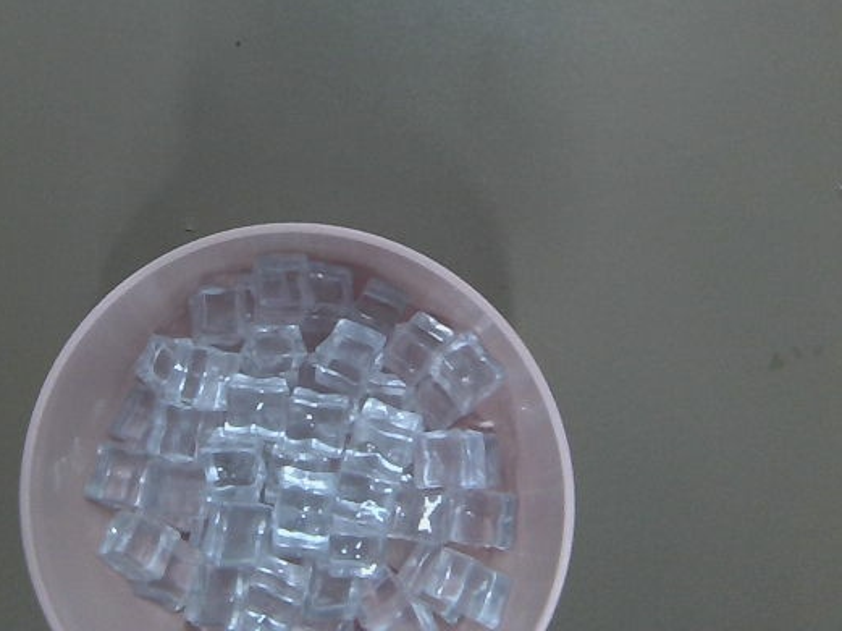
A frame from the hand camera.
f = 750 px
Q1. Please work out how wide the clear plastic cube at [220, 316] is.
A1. I'd put it at 1.0 inches.

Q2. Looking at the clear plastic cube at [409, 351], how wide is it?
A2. Approximately 0.8 inches.

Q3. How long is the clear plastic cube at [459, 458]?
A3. Around 1.3 inches long.

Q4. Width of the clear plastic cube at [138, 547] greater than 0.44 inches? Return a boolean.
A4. true

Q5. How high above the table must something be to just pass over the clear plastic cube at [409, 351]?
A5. Its top is 2.2 inches up.

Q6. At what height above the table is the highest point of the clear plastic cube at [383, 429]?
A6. Its top is 2.5 inches up.

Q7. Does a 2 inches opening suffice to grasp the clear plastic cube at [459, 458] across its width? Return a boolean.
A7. true

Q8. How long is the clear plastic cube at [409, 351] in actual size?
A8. Estimated 1.1 inches.

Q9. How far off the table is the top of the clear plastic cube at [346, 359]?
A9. It reaches 2.4 inches.

